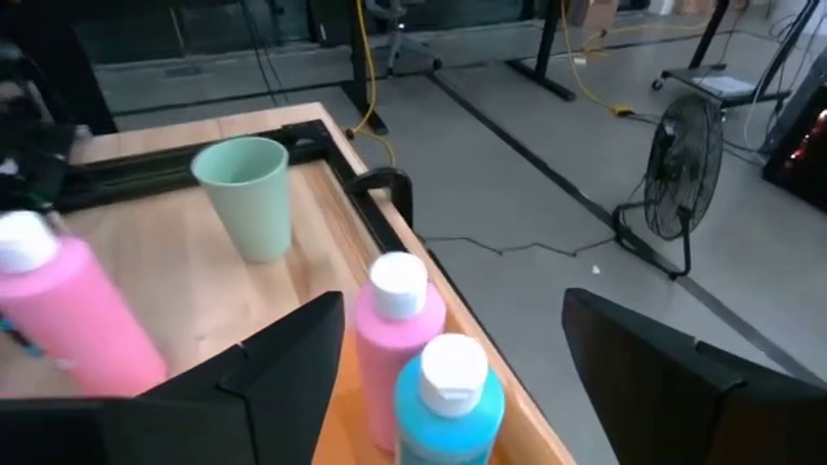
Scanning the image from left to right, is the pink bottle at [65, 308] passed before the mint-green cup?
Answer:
yes
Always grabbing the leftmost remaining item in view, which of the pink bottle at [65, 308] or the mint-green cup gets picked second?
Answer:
the mint-green cup
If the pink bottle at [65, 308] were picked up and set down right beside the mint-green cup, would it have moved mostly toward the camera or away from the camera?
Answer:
away from the camera
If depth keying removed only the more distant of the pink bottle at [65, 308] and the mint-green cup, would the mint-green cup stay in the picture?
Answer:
no
